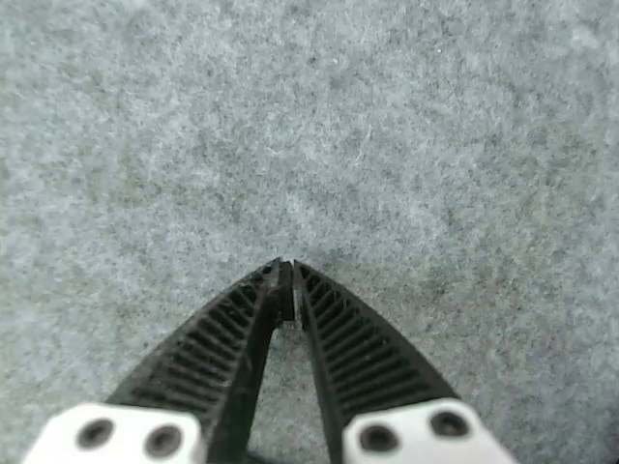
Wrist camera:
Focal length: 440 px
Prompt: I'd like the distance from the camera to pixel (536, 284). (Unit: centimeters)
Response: 14.7 cm

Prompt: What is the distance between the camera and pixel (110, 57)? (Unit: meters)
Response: 0.125 m

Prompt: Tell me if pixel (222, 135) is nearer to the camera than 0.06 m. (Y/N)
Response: N

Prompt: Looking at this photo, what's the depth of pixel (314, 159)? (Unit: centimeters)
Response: 13.4 cm

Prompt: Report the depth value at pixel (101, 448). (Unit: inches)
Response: 2.8 in

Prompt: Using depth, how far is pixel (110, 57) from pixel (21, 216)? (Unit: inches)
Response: 2.0 in

